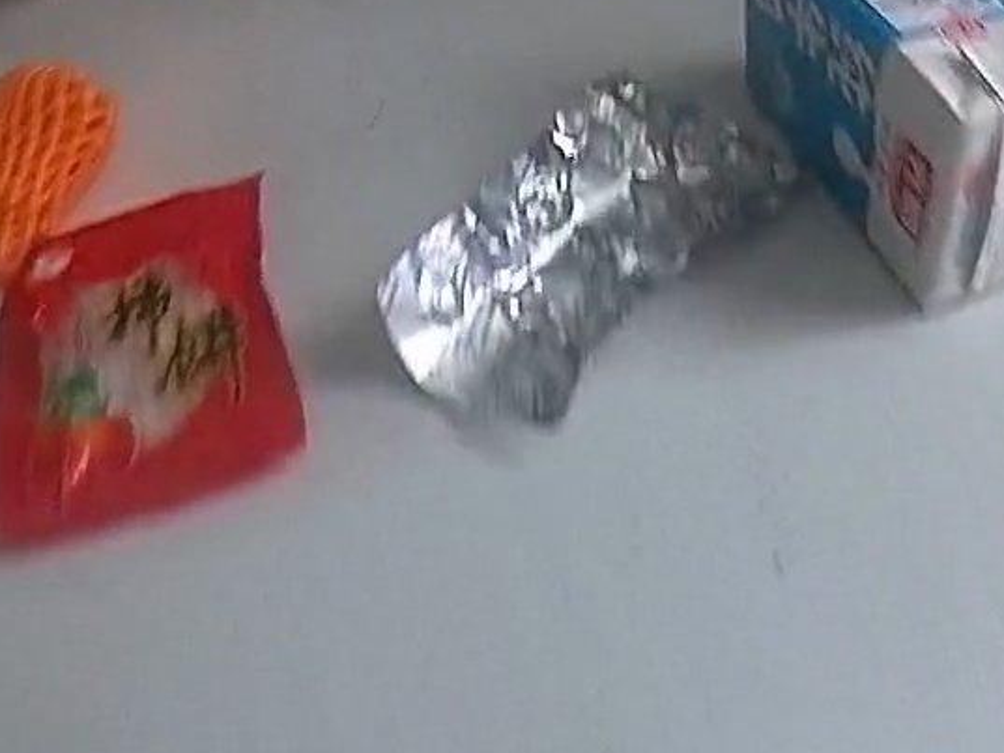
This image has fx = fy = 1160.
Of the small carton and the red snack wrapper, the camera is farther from the red snack wrapper.
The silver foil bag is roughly 5 cm across.
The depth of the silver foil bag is 29 cm.
